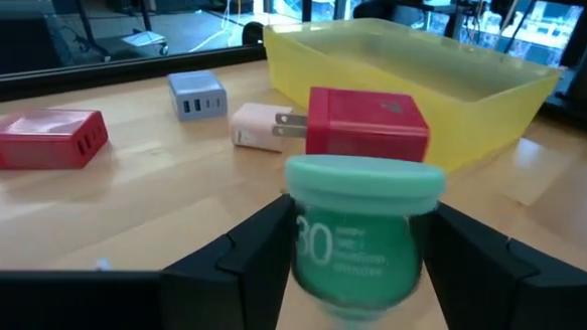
1. From the camera's view, which of the two is not the rightmost: the red block-shaped charger or the pale pink plug adapter?
the pale pink plug adapter
2. To slide the pale pink plug adapter horizontally in the image until it touches the red block-shaped charger, which way does the pale pink plug adapter move, right or left?
right
3. Which side of the image, left or right, is farther from the lavender block at pixel <197, 95>?
right
4. Suppose a depth-based mist overlay is applied to the picture. Which of the wider lid or the pale pink plug adapter would be hidden less by the mist?
the wider lid
5. If a cord tied at the lens exactly reached the red block-shaped charger, would it be too short for the pale pink plug adapter?
yes
6. If columns are counted from the image's right edge, is the wider lid's column number minus the lavender block at pixel <197, 95>'s negative or positive?
negative
